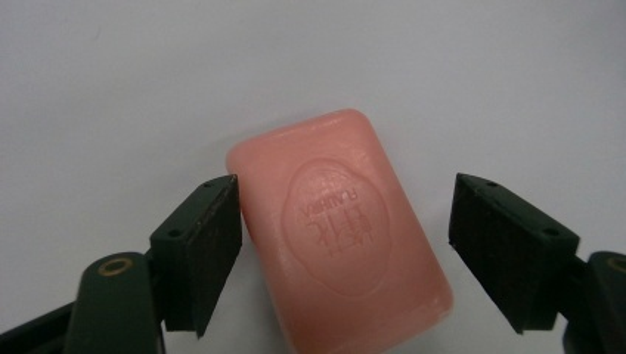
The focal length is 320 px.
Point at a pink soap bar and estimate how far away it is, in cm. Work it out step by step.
Location: (359, 288)
Edge pixels: (261, 263), (412, 212)
Apparent size = √((412 − 261)² + (263 − 212)²) = 159 px
Actual size ≈ 5.2 cm
Distance from the camera = focal length × actual size ÷ apparent size = 320 × 5.2 ÷ 159 = 10.5 cm
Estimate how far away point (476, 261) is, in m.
0.088
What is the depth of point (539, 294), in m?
0.068
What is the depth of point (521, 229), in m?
0.070
